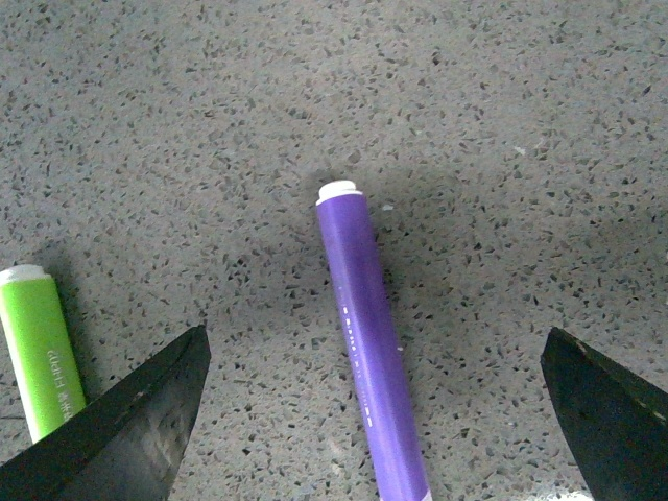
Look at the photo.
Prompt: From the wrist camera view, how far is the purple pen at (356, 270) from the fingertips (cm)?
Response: 3.0 centimetres.

